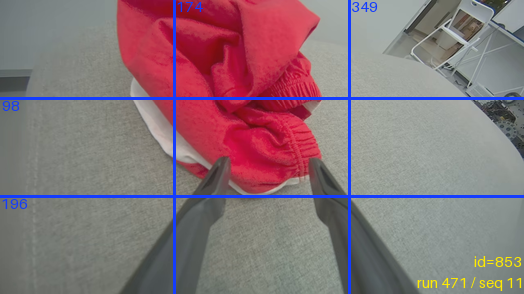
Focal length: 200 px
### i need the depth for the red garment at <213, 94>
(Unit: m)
approx. 0.128 meters

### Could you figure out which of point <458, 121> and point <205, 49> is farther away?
point <458, 121>

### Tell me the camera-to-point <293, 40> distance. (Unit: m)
approx. 0.114 meters

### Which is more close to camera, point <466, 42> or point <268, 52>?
point <268, 52>

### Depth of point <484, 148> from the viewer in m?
approx. 0.379 meters

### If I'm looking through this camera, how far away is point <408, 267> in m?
approx. 0.155 meters

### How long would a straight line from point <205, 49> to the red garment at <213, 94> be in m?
approx. 0.030 meters

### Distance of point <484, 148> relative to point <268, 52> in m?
approx. 0.517 meters

